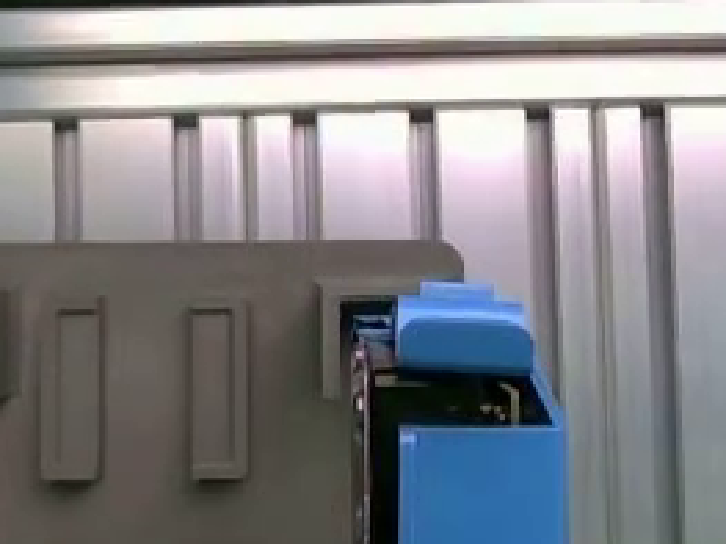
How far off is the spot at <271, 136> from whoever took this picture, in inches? around 14.3 in
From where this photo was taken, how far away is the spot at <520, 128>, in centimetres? around 36.7 cm
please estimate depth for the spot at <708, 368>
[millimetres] around 371 mm
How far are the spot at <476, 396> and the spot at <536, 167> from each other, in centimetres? around 24.2 cm
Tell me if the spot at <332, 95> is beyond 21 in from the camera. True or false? false
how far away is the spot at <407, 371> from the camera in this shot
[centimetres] around 13.8 cm
